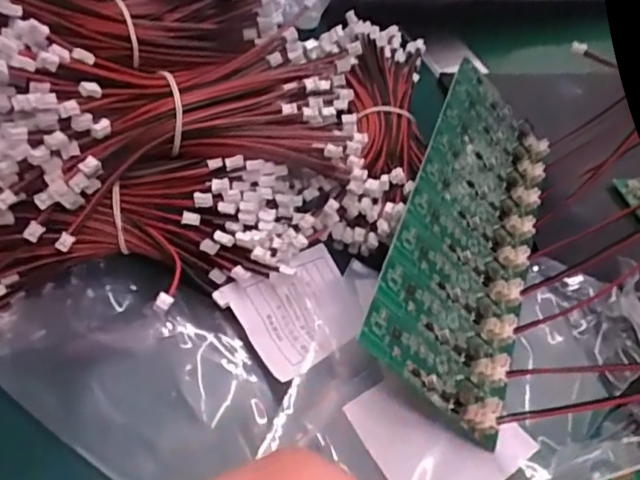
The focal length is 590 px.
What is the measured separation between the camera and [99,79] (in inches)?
9.28

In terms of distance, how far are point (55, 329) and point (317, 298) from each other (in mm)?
118

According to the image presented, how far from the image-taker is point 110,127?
0.239 m

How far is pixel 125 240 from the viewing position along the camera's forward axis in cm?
26.1

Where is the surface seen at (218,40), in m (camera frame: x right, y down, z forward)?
(-0.049, -0.097, 0.288)

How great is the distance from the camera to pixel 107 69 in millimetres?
243

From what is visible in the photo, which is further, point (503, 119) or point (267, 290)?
point (503, 119)

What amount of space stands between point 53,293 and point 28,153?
7.9 centimetres

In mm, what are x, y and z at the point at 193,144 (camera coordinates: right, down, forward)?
(-57, -43, 266)

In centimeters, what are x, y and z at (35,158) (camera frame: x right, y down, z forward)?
(-10.7, -3.1, 22.3)

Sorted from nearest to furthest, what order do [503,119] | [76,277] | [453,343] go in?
[453,343]
[76,277]
[503,119]

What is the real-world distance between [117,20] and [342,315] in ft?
0.555

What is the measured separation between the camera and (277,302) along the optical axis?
0.267m

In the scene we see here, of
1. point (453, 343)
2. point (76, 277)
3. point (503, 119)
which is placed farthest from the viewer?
point (503, 119)

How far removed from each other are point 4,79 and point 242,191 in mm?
100

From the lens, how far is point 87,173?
237 mm

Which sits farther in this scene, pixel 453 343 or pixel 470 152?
pixel 470 152

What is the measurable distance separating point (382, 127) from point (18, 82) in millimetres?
179

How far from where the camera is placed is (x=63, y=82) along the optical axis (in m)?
0.231

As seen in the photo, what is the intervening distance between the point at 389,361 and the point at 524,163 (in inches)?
6.37

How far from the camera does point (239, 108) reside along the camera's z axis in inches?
10.57

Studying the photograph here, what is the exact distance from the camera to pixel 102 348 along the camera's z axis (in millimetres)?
256
